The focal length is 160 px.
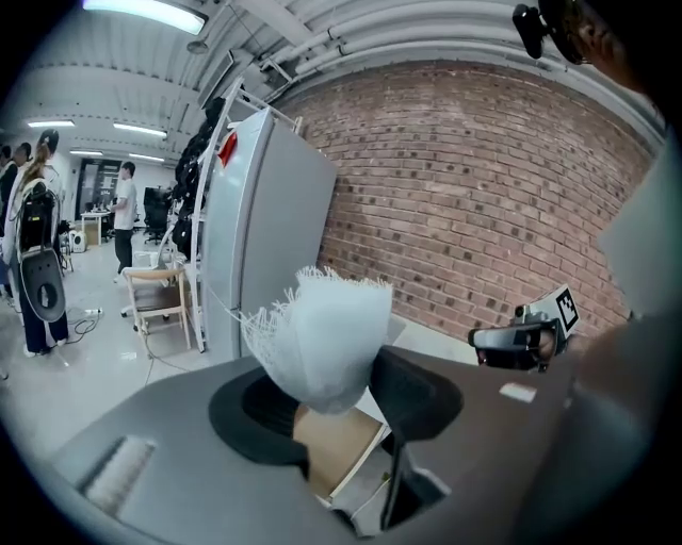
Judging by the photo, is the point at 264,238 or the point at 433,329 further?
the point at 433,329

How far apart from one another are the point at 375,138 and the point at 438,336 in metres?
1.186

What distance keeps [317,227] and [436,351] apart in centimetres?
86.7

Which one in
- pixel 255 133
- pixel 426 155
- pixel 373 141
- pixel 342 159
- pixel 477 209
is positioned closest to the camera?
pixel 255 133

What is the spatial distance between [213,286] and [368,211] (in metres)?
0.939

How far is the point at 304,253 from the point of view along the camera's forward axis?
2.968 feet

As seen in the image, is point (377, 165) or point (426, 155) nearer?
point (426, 155)

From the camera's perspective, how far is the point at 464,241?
646 millimetres

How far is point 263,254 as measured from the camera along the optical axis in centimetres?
67.5

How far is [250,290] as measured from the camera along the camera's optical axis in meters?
0.671

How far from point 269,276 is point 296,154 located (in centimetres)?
58.3

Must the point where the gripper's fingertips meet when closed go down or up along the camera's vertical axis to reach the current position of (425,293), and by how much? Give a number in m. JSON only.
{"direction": "down", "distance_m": 0.061}

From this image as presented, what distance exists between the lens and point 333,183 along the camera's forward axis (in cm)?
89.6

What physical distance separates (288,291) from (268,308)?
150 millimetres

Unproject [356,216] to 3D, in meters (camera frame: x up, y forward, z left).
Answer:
(0.328, 0.934, -0.109)

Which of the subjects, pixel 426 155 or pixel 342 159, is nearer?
pixel 426 155

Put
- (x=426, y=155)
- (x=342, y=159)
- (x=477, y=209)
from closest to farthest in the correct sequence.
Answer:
1. (x=477, y=209)
2. (x=426, y=155)
3. (x=342, y=159)

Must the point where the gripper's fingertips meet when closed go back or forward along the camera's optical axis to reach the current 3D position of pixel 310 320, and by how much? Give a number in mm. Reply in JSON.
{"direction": "back", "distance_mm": 47}

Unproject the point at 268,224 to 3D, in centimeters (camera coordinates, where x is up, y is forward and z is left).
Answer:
(20.1, 64.0, 30.0)

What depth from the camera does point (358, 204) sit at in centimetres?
92.0

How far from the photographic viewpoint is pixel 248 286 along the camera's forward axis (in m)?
0.659

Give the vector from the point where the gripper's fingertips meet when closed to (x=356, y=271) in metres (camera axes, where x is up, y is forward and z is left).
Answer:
(0.047, 0.848, -0.101)

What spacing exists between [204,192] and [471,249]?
4.874 ft

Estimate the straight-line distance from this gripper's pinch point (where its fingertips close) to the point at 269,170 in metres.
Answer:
0.693

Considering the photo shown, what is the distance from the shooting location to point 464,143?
1.884ft

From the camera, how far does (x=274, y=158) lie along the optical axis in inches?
21.41

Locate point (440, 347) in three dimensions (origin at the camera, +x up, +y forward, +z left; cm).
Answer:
(-32.9, 58.0, -43.7)
